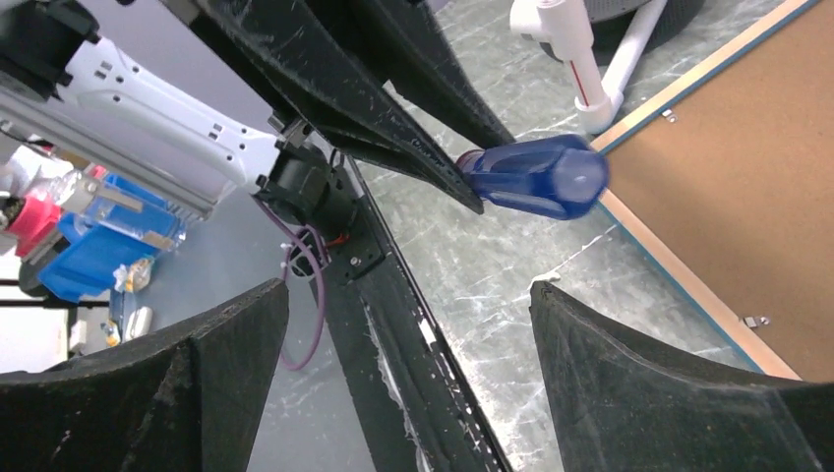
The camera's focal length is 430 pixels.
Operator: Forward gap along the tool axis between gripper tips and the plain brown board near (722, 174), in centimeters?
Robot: 20.2 cm
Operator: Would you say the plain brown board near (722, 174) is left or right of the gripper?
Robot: right
